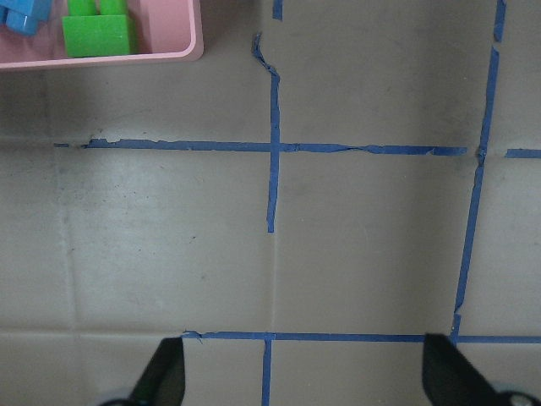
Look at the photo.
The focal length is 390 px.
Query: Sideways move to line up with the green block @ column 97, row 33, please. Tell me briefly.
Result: Something like 18.5 centimetres left.
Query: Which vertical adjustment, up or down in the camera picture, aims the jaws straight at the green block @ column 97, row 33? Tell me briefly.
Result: Move the hand up.
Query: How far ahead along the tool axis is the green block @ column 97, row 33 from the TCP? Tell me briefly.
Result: It's 24.5 centimetres.
